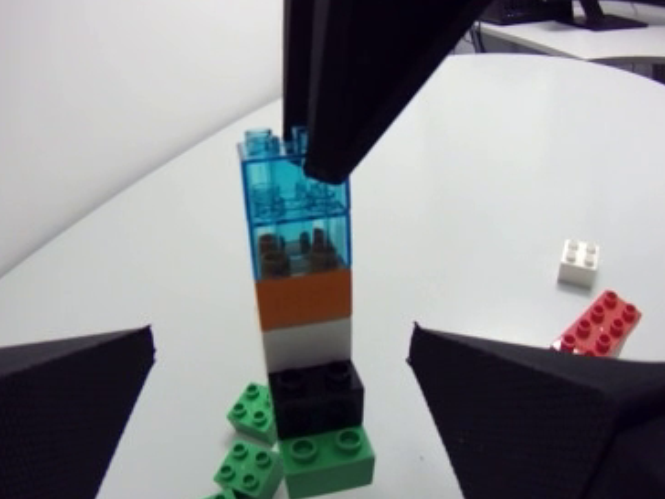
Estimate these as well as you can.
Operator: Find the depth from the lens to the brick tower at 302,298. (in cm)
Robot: It's roughly 13.2 cm from the lens.
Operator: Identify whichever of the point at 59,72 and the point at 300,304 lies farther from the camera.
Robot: The point at 59,72 sits farther back.
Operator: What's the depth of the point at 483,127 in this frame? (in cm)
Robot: It's about 55.6 cm away.
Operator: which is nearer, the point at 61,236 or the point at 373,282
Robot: The point at 373,282.
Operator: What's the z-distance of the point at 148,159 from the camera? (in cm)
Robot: It's about 70.6 cm away.
